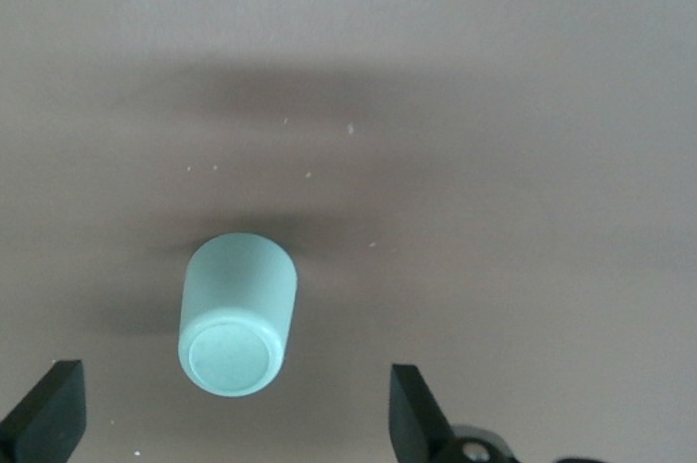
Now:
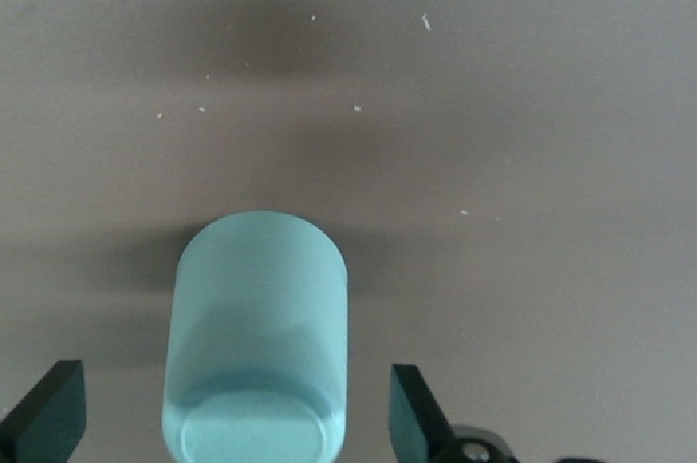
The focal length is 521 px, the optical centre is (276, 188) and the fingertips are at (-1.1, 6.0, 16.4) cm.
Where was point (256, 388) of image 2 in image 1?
[233, 325]
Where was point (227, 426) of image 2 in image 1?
[216, 347]
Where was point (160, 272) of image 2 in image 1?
[176, 267]
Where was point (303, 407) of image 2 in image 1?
[260, 338]
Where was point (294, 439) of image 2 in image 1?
[253, 359]
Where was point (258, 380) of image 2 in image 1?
[235, 321]
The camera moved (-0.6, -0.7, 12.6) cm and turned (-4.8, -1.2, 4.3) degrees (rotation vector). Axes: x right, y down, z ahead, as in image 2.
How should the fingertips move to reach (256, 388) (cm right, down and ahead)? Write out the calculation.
Same point in image 1: (233, 325)
Lens distortion: small
Corrected for the turn = (233, 325) rotated by (4.8, 1.2, -4.3) degrees = (253, 281)
Disparity in y = 281 - 388 = -107 px
Pixels from centre = 281 - 188 = 93 px
Depth = (focal length * move down - pixels from centre * move ahead) / disparity = (521 * (-0.7) - 93 * 12.6) / (-107) = (-364.7 - 1171.8) / (-107) = -1536.5 / (-107) = 14.4 cm
Right of the camera = (x - centre x) * depth / focal length = (256 - 276) * 14.4 / 521 = -0.6 cm
Down from the camera = (y - centre y) * depth / focal length = (388 - 188) * 14.4 / 521 = 5.5 cm
From the fingertips = (right, down, depth) - fingertips = (-0.6, 5.5, 14.4) - (-1.1, 6.0, 16.4) = (0.5, -0.5, -2.0) cm
Between the fingers? yes
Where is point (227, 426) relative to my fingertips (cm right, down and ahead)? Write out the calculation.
Same point in image 1: (216, 347)
Lens distortion: small
Corrected for the turn = (216, 347) rotated by (4.8, 1.2, -4.3) degrees = (238, 304)
Disparity in y = 304 - 426 = -122 px
Pixels from centre = 304 - 188 = 116 px
Depth = (focal length * move down - pixels from centre * move ahead) / disparity = (521 * (-0.7) - 116 * 12.6) / (-122) = (-364.7 - 1461.6) / (-122) = -1826.3 / (-122) = 15.0 cm
Right of the camera = (x - centre x) * depth / focal length = (227 - 276) * 15.0 / 521 = -1.4 cm
Down from the camera = (y - centre y) * depth / focal length = (426 - 188) * 15.0 / 521 = 6.9 cm
From the fingertips = (right, down, depth) - fingertips = (-1.4, 6.9, 15.0) - (-1.1, 6.0, 16.4) = (-0.3, 0.9, -1.4) cm
Between the fingers? yes
